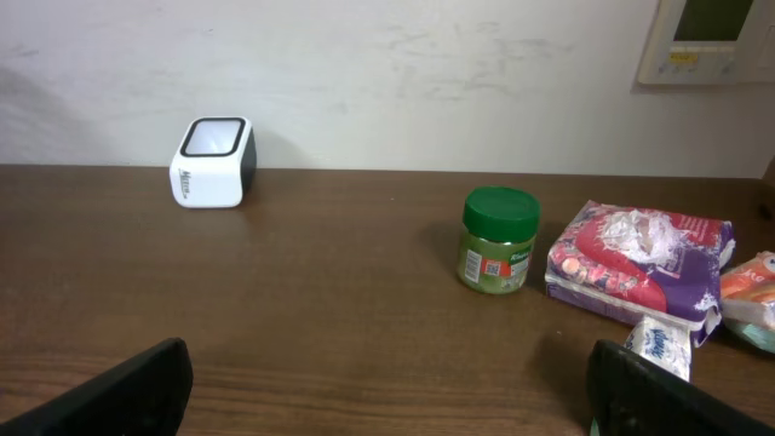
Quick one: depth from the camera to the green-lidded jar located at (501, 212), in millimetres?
Around 333 mm
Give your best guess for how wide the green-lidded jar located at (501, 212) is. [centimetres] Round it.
Around 6 cm
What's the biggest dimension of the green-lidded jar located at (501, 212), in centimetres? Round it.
Around 10 cm
